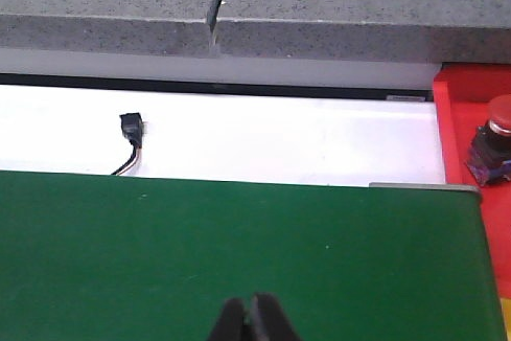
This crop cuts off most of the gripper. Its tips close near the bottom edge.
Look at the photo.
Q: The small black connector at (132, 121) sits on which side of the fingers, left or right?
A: Left
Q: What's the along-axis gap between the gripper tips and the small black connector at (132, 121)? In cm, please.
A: About 41.3 centimeters
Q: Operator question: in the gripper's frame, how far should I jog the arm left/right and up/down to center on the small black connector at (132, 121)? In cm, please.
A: Left by 12.1 centimeters, down by 4.1 centimeters
